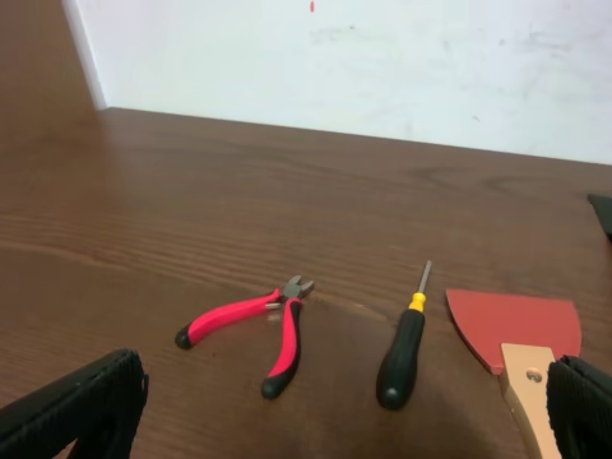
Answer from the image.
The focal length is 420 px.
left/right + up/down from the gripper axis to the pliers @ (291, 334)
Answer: 1.5 inches left / 4.7 inches down
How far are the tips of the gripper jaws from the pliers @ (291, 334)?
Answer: 7.8 inches
